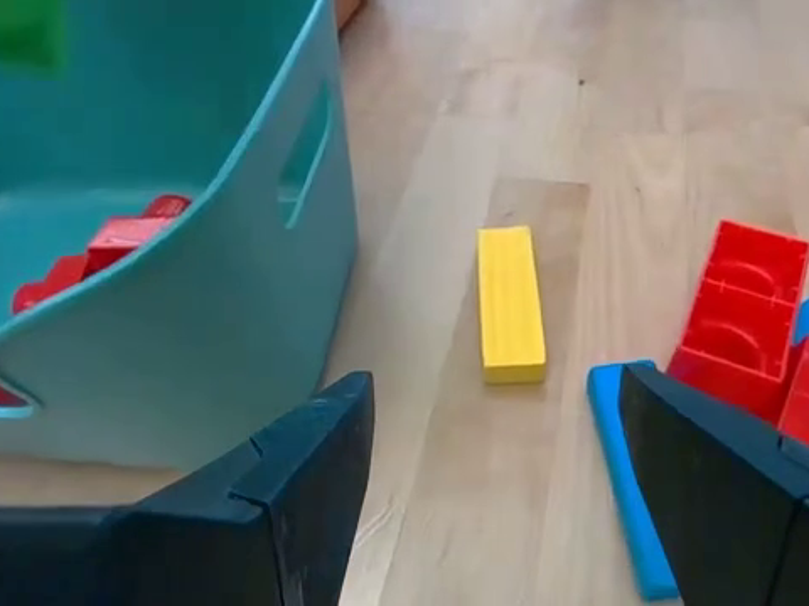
- In this wrist photo, which way must the red block seen at (x=747, y=320) be shifted sideways to sit at the horizontal centre?
(A) left
(B) right
- A
- To reach the red block seen at (x=747, y=320), does the yellow bar need to go left or right, judging by the image?
(A) left
(B) right
- B
- Does the yellow bar measure wider than 0.01 m?
(A) Yes
(B) No
- A
